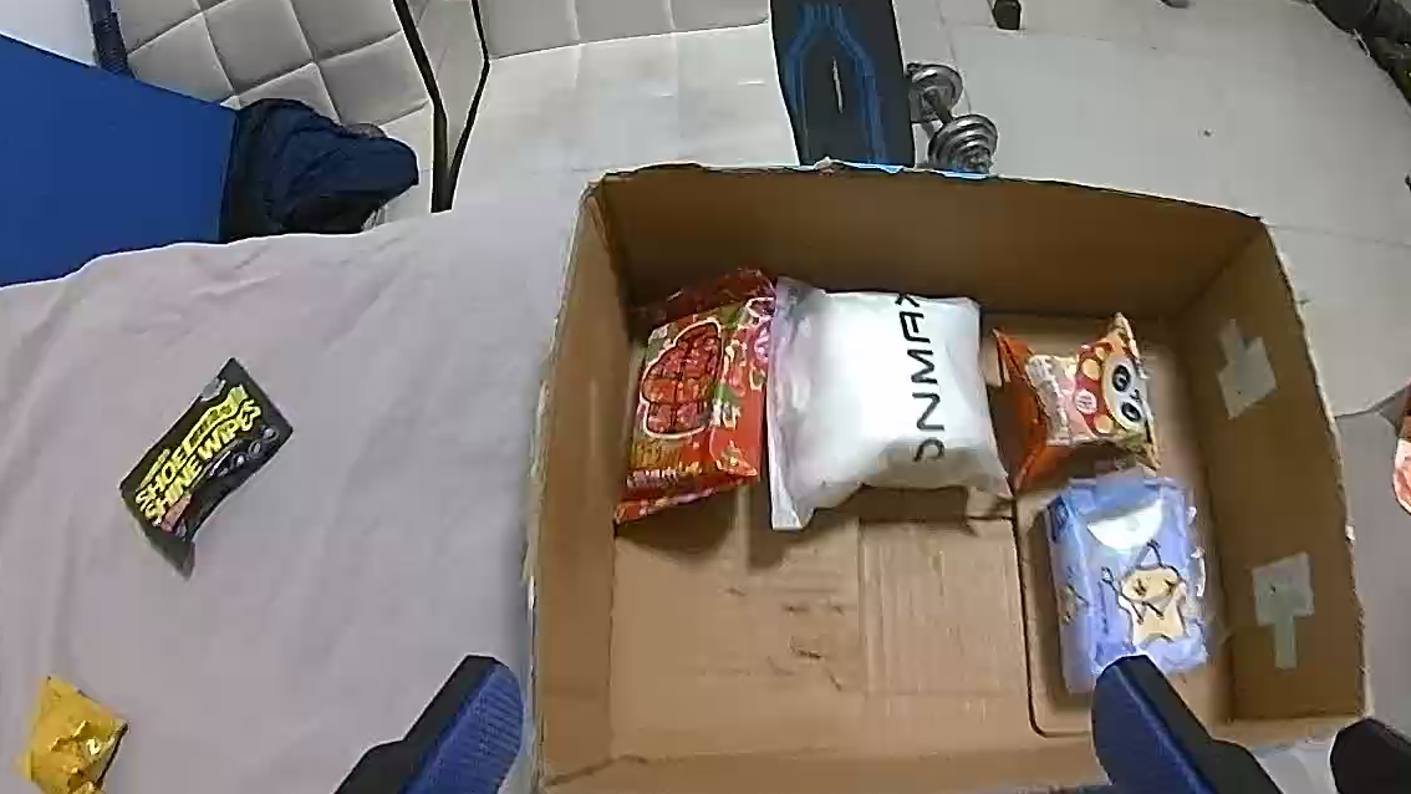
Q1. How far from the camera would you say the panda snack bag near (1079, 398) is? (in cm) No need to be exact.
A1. Maybe 34cm.

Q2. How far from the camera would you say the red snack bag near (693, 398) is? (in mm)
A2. Around 338mm.

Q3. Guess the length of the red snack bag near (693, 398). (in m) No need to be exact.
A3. Probably 0.11m.

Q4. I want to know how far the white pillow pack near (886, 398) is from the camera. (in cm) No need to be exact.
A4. The white pillow pack near (886, 398) sits about 33cm away.

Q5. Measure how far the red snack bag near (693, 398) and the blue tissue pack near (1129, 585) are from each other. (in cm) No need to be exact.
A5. About 22cm.

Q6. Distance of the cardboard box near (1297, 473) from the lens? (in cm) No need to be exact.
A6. 31cm.

